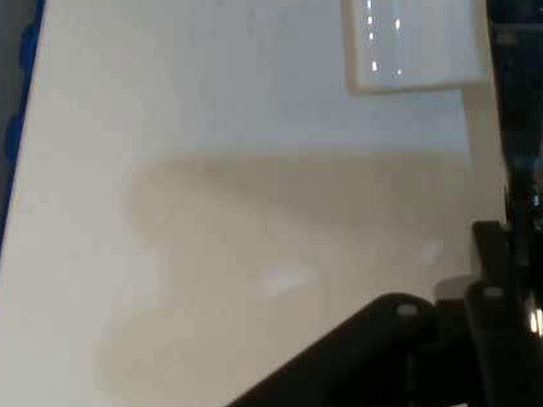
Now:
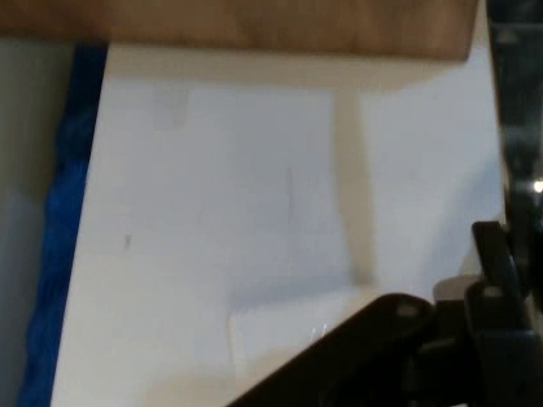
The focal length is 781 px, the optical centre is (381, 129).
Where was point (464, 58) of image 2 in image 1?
out of view
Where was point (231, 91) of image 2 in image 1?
out of view
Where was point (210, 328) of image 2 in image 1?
[307, 16]
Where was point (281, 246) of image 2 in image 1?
out of view
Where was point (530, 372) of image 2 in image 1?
on the gripper
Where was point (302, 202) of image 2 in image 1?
out of view
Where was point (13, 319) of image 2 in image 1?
[12, 47]
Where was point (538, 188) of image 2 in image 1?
moved
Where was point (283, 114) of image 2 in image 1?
out of view
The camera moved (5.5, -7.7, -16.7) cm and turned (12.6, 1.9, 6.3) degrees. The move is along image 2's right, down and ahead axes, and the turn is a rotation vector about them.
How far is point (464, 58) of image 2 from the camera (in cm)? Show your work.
In image 1: out of view, so can't triangulate
Depth by eye: about 38.9 cm
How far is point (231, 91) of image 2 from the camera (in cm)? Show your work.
In image 1: out of view, so can't triangulate
Depth by eye: about 40.0 cm
